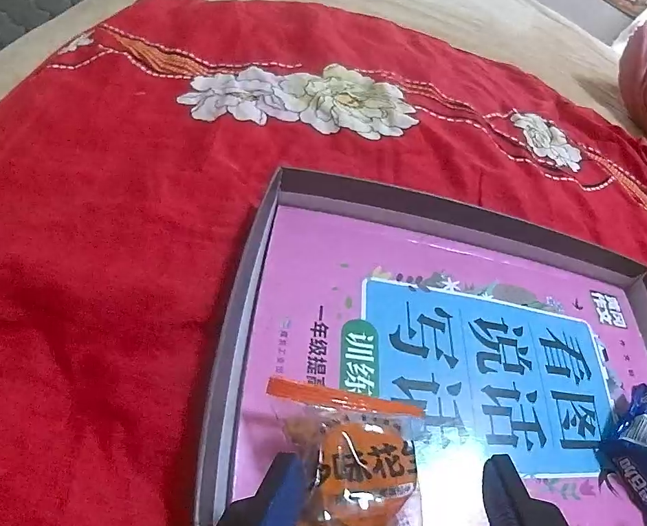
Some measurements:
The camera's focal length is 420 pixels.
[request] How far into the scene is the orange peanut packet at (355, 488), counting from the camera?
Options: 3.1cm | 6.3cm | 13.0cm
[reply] 13.0cm
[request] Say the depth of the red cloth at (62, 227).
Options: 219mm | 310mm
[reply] 219mm
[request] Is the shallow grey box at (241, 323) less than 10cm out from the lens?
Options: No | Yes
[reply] No
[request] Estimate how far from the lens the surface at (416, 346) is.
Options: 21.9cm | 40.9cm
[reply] 21.9cm
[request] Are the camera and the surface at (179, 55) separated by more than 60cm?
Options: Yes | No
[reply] No
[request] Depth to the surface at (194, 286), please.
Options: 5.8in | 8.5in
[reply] 8.5in
